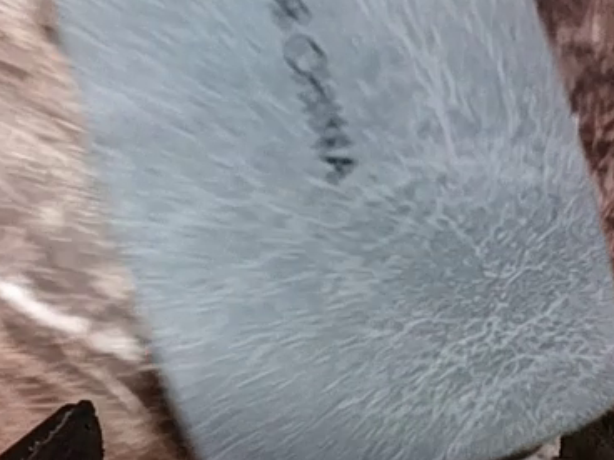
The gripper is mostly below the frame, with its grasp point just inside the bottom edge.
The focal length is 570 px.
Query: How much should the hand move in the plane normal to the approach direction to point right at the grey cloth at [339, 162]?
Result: 0.1cm right, then 5.5cm up
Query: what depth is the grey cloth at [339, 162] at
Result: ~7.2cm
